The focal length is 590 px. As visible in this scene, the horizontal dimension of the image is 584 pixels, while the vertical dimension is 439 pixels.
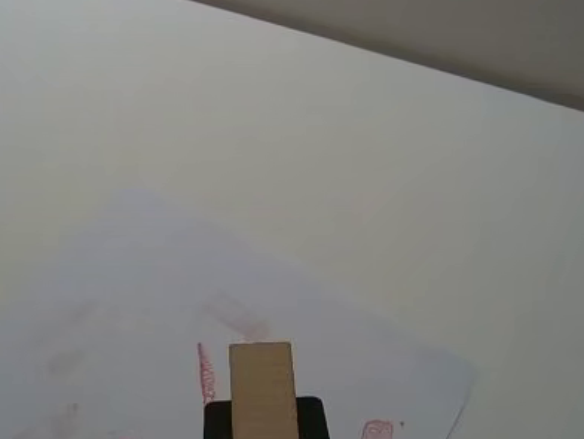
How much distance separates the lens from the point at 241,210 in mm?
309

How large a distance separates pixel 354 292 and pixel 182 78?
0.179 meters

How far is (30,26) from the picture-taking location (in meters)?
0.406

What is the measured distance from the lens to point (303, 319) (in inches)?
10.76

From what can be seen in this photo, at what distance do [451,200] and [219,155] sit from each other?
127 millimetres

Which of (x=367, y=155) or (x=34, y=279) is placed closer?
(x=34, y=279)

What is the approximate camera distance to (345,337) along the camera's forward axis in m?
0.268

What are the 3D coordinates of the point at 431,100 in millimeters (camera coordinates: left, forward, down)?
(-79, 347, -67)

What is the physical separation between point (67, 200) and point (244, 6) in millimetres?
182

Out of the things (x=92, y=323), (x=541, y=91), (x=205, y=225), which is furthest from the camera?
(x=541, y=91)

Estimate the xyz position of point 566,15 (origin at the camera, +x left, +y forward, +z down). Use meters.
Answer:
(-0.135, 0.310, -0.100)

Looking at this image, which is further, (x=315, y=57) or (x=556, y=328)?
(x=315, y=57)

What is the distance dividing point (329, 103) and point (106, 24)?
17.1cm

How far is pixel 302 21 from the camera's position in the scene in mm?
389

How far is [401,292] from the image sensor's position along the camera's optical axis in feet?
0.916

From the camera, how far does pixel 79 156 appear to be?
13.13 inches

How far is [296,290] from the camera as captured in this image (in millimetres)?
282

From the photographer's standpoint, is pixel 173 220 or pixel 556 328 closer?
pixel 556 328

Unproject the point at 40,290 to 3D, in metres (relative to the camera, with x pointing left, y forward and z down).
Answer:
(0.127, 0.285, 0.036)

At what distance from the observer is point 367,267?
288mm

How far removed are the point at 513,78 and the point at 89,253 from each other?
0.254 m

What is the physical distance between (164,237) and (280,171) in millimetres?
72

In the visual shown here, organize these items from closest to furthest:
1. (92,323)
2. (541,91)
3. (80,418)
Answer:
1. (80,418)
2. (92,323)
3. (541,91)
